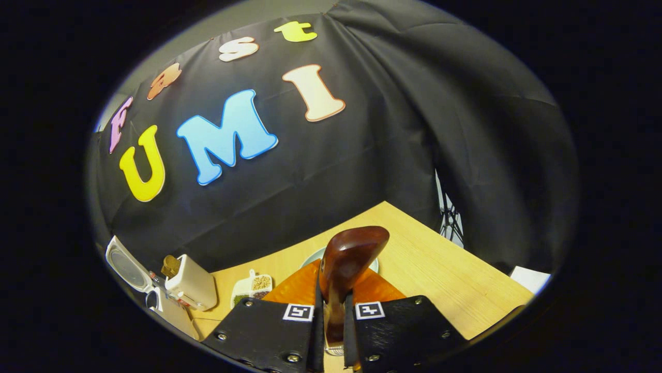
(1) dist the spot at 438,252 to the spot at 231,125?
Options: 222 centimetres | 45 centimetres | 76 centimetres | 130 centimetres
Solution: 76 centimetres
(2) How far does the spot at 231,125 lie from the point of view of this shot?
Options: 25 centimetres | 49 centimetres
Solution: 49 centimetres
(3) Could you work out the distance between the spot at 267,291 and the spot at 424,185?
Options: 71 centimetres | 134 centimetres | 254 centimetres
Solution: 71 centimetres
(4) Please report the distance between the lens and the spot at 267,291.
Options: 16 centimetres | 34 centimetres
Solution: 34 centimetres
